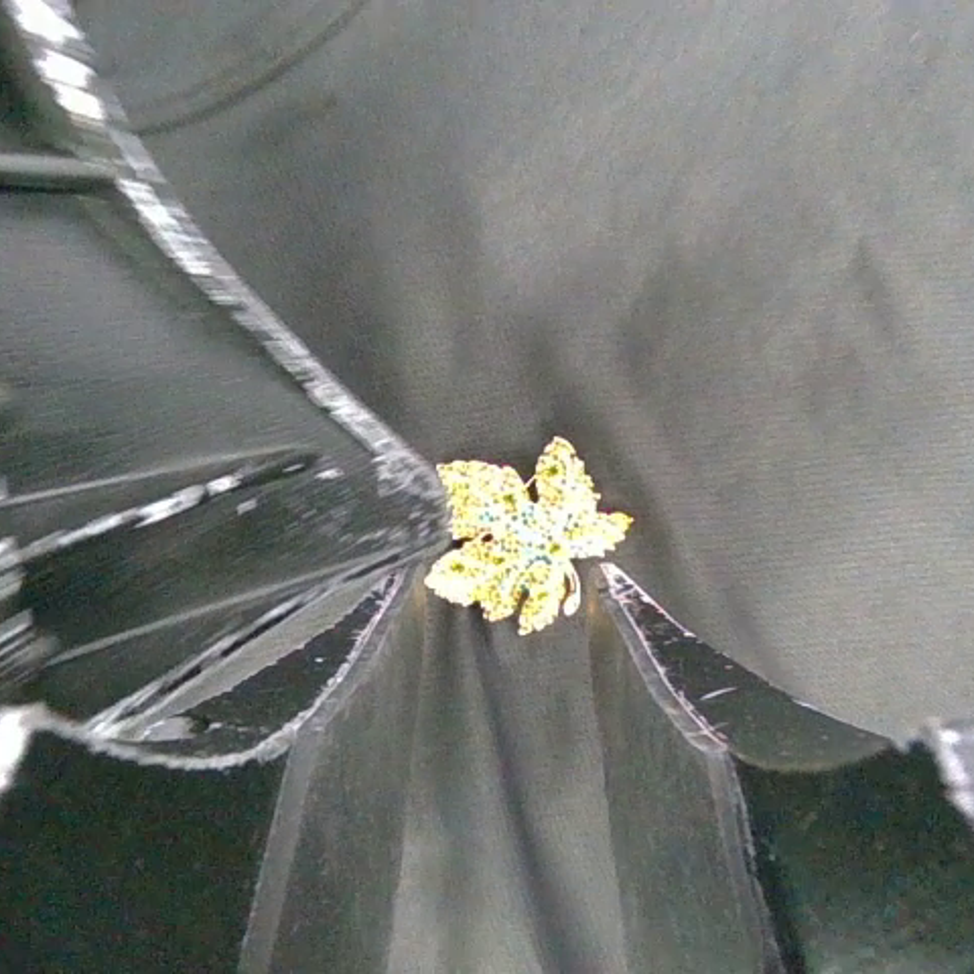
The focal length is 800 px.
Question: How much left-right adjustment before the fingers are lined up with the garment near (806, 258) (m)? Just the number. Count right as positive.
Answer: +0.071

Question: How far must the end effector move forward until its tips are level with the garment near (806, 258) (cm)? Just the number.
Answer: 7.9

